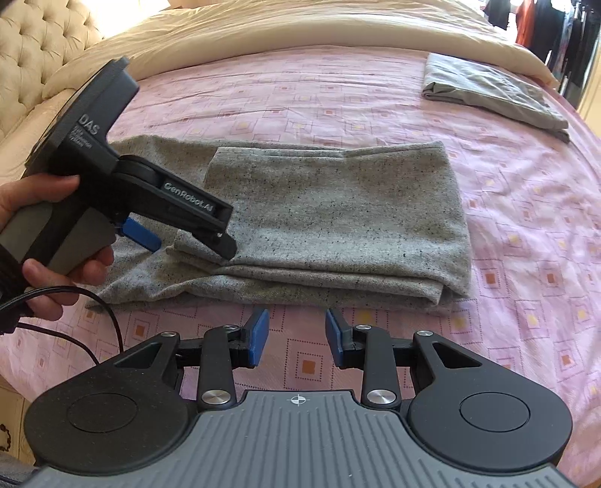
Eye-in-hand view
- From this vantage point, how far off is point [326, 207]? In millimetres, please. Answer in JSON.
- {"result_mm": 254}
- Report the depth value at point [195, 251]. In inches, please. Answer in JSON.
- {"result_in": 9.2}
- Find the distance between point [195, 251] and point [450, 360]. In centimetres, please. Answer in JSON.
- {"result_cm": 21.3}
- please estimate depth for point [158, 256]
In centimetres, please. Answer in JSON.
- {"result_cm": 25.4}
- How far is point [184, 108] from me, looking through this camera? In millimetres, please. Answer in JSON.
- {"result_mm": 452}
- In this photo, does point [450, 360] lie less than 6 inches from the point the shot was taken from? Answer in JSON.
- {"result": true}
